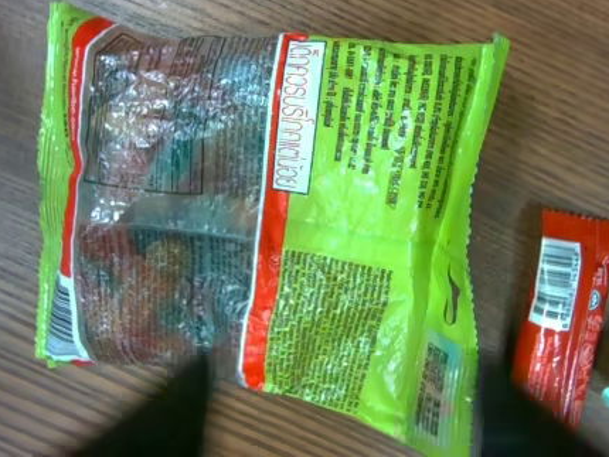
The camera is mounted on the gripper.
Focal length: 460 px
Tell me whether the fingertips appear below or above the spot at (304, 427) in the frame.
above
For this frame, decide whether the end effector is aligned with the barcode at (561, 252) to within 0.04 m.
no
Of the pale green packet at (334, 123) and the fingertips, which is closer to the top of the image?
the pale green packet at (334, 123)
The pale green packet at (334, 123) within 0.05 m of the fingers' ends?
no
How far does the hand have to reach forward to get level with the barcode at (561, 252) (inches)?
2.9 in
